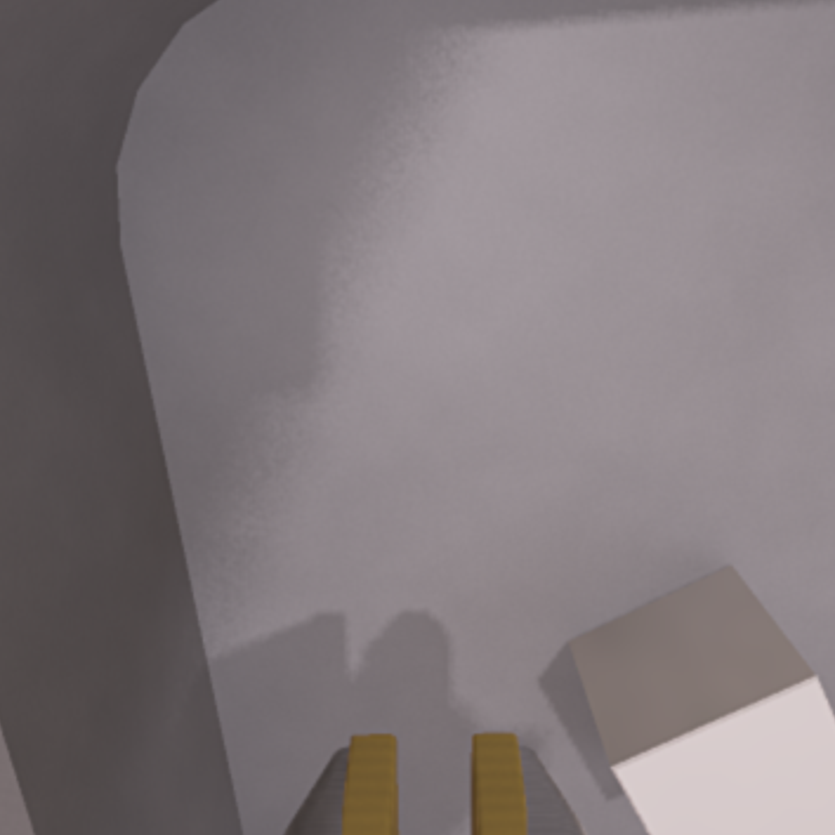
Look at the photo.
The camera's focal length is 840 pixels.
[request] The distance from the gripper fingertips to the bin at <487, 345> is what? No need to be exact.
[reply] 3 inches
[request] The distance from the gripper fingertips to the block is what? No need to be exact.
[reply] 2 inches
[request] The distance from the gripper fingertips to pixel <789, 529> is what? No need to be exact.
[reply] 4 inches
[request] The distance from the gripper fingertips to pixel <515, 423> is what? No need to be exact.
[reply] 3 inches
[request] how much further does the gripper need to advance to be level with pixel <496, 711>
No need to be exact.
[reply] 2 inches
